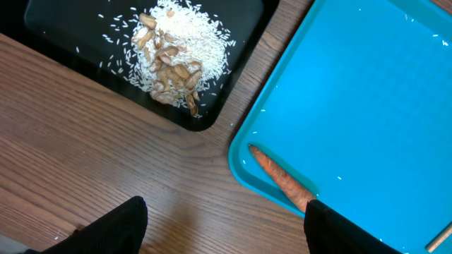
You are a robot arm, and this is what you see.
**Question:** Which of the black tray at (66,18) and the carrot at (294,190) has the smaller distance to the fingertips?
a. the carrot b. the black tray
**Answer:** a

**Question:** How far do I need to slide sideways to line up with the teal tray at (349,119)?
a. 16.1cm right b. 16.1cm left
**Answer:** a

**Question:** Is the gripper going to be short of the teal tray at (349,119) even after moving 9cm in the direction it points?
a. No b. Yes
**Answer:** b

